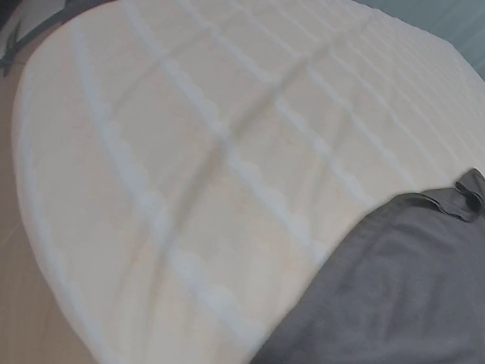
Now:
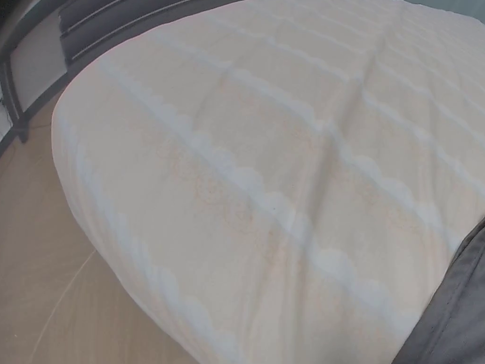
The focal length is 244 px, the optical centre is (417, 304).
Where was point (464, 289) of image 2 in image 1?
[315, 304]
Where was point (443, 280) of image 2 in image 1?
[296, 293]
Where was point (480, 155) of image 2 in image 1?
[383, 172]
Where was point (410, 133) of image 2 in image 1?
[309, 143]
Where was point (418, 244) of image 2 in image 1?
[280, 254]
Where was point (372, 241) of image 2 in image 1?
[232, 248]
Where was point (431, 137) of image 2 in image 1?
[331, 150]
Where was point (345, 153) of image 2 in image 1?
[232, 158]
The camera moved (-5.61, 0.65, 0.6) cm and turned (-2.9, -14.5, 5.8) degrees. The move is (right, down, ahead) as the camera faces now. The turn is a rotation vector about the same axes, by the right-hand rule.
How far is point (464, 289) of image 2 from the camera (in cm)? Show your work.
Same point in image 1: (315, 304)
Lens distortion: too large to triangulate
Depth by eye ≈ 15.6 cm
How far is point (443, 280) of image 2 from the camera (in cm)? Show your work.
Same point in image 1: (296, 293)
Lens distortion: too large to triangulate
Depth by eye ≈ 15.6 cm
